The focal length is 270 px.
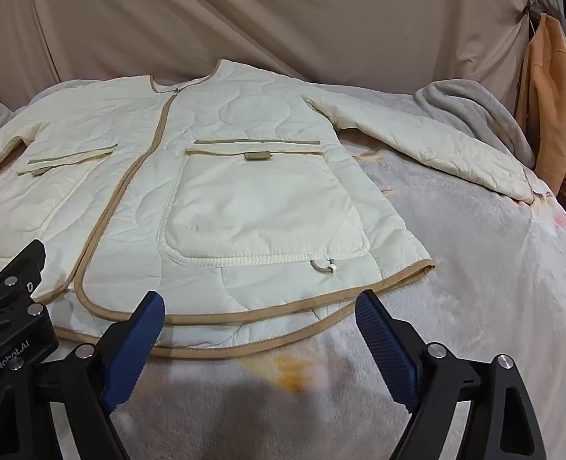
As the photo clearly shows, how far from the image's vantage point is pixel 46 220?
0.18 metres

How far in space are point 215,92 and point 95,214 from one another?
0.33 metres

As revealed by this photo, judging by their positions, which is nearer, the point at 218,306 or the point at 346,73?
the point at 218,306

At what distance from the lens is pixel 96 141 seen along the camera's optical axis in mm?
317

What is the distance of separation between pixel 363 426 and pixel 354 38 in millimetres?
660

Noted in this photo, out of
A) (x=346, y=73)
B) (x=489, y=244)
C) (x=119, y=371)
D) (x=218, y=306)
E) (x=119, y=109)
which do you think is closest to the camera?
(x=119, y=371)

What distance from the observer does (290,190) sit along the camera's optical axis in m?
0.25

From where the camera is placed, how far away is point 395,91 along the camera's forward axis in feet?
1.94

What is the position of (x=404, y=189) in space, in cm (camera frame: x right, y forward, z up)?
(16.3, 33.4, 5.2)

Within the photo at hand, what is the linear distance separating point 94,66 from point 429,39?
82.5cm

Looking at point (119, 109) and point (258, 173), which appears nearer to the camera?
point (258, 173)

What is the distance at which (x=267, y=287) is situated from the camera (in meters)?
0.17

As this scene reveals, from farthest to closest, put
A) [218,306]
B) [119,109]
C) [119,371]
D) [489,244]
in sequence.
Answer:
[119,109] → [489,244] → [218,306] → [119,371]

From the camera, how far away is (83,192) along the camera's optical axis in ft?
0.73

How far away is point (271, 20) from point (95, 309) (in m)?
0.58

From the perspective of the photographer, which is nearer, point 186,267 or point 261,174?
point 186,267

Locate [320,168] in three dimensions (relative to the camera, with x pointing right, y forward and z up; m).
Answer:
(0.040, 0.281, 0.065)

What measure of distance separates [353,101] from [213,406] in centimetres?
50.2

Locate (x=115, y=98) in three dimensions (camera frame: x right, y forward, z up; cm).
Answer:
(-34.5, 43.7, 27.6)

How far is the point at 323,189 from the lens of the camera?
25.1 centimetres

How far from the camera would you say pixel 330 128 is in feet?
1.23

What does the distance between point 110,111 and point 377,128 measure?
0.47 metres

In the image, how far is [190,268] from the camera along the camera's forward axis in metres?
0.18
